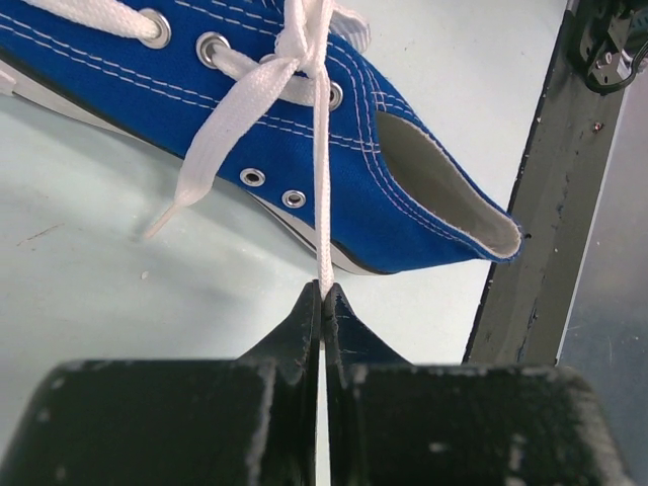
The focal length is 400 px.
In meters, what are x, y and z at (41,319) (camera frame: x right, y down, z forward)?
(-0.101, 0.026, 0.138)

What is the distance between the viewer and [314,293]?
0.134 metres

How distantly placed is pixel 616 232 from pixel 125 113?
452mm

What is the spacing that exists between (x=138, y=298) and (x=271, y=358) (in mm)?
99

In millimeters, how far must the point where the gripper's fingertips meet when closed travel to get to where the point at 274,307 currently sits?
49

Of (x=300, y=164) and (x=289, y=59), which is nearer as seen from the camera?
(x=289, y=59)

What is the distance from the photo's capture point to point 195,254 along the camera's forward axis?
0.167 m

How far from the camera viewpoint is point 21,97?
130mm

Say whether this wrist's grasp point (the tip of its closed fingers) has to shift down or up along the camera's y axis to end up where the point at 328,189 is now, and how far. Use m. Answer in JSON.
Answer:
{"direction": "up", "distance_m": 0.036}

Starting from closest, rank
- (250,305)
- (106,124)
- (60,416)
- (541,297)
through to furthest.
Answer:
(60,416) → (106,124) → (250,305) → (541,297)

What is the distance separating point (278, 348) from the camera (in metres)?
0.086

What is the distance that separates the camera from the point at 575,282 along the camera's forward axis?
1.167 ft

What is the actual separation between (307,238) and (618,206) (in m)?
0.372

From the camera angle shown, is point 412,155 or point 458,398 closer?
point 458,398

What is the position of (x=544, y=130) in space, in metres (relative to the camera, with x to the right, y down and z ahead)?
(0.172, -0.092, 0.311)

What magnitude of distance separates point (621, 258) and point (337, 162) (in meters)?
0.414

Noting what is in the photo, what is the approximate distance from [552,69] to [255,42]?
29.6 cm

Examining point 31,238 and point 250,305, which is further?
point 250,305

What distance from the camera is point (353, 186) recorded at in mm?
138

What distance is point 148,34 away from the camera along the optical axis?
0.338 feet

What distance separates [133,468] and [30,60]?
12.3 centimetres

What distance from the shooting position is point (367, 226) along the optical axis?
153 millimetres

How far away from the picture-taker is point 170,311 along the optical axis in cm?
16.3

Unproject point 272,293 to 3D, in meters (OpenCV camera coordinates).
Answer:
(-0.026, 0.022, 0.189)

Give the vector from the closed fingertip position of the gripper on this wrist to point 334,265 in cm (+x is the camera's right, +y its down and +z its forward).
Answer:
(0.6, -0.7, 5.8)

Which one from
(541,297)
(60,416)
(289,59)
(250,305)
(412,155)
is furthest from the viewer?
(541,297)

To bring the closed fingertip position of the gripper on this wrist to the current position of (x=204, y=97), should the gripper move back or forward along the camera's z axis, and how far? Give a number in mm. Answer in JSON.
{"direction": "back", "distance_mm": 34}
